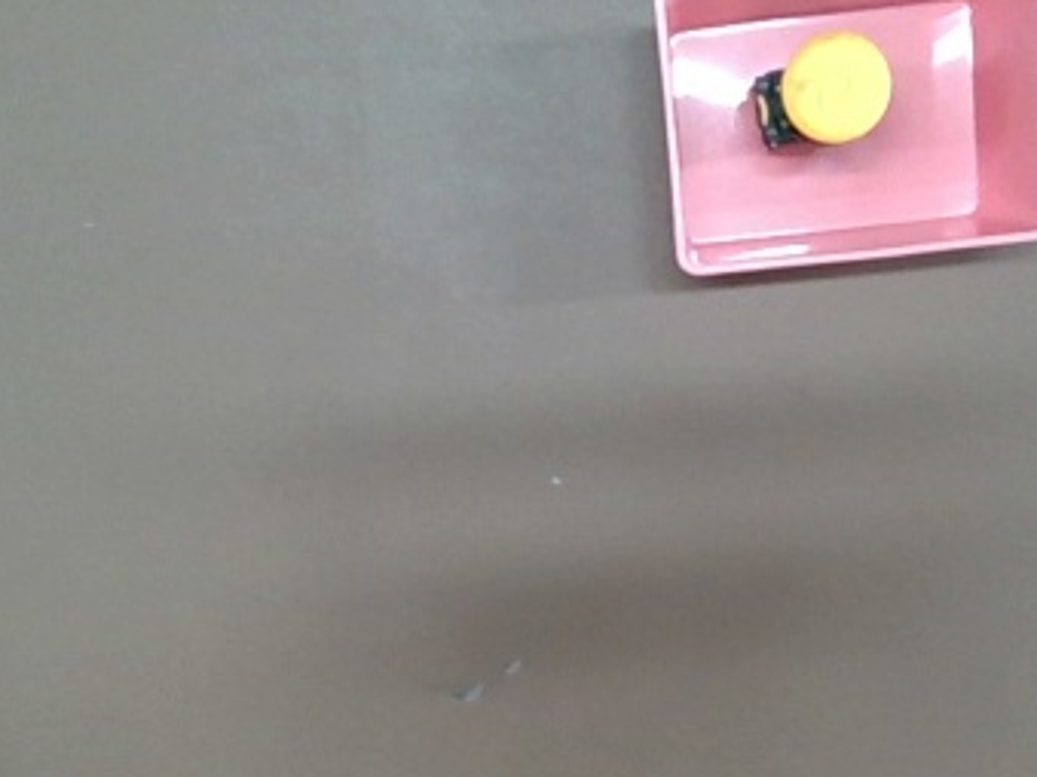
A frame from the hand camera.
Scanning the photo from its right edge to its left, does the centre come after or before the yellow button at x=836, y=87? after
To slide the yellow button at x=836, y=87 toward the centre of the photo, which side of it should I push, right or left? right
